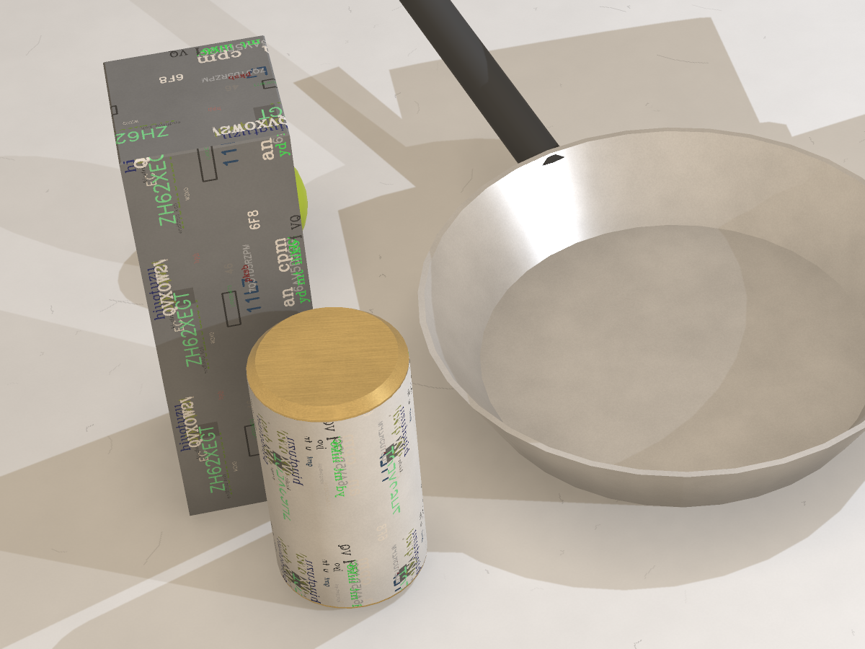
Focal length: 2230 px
Out of the can at x=339, y=455 and the pan at x=649, y=299, closest to the camera is the can.
Pixel x=628, y=30 sits deeper in the scene than pixel x=706, y=364, by 21 centimetres.
Along the camera's viewing axis, pixel x=512, y=17 is 127 centimetres out.
The box at x=210, y=242 lies at roughly 90 centimetres from the camera.
The photo places pixel x=347, y=443 at a depth of 88 centimetres.
Seen from the camera, pixel x=104, y=518 lies at a depth of 100 centimetres.
